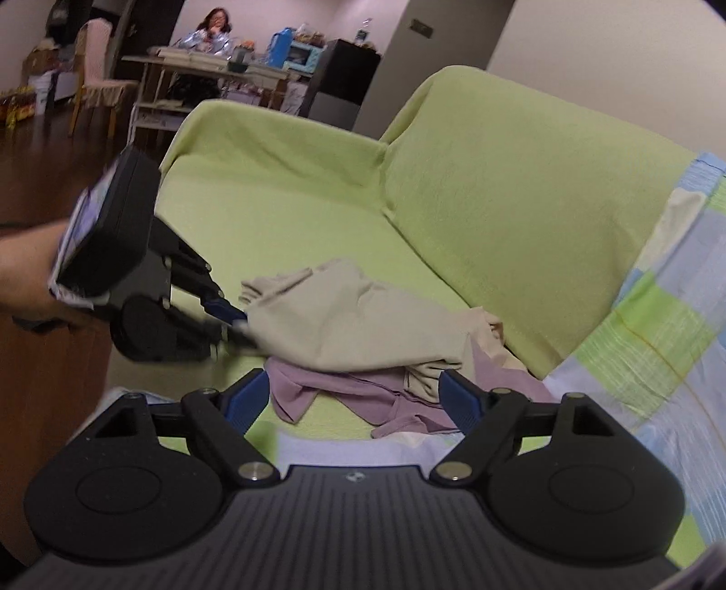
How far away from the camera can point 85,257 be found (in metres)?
0.128

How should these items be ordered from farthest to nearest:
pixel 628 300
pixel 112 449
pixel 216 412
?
pixel 628 300 → pixel 216 412 → pixel 112 449

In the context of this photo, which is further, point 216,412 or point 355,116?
point 355,116

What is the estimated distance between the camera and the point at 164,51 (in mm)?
1520

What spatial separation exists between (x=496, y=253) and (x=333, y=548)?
2.047ft

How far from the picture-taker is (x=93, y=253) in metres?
0.128

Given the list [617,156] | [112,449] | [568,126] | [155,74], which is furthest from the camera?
[155,74]

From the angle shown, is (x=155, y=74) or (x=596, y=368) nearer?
(x=596, y=368)

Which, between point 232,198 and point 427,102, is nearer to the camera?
point 232,198

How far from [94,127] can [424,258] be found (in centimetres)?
378.9

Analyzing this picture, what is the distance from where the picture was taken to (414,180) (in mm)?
848

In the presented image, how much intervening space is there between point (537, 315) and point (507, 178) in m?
0.290

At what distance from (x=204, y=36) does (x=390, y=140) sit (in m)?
2.214

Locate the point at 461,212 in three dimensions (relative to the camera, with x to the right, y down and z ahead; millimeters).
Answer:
(230, -169, 687)

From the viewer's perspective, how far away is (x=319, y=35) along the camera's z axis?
278.9 centimetres

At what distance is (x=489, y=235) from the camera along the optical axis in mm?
613

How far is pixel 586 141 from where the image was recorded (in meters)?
0.469

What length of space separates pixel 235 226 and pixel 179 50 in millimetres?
2045

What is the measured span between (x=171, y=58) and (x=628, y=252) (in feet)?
8.065

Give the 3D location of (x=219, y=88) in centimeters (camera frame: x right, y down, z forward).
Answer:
(-110.4, -167.0, 225.4)

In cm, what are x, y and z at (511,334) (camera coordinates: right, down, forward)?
(26.2, 7.1, 51.9)

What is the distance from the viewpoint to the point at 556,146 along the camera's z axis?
1.713 feet

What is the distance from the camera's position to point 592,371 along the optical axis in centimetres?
35.8
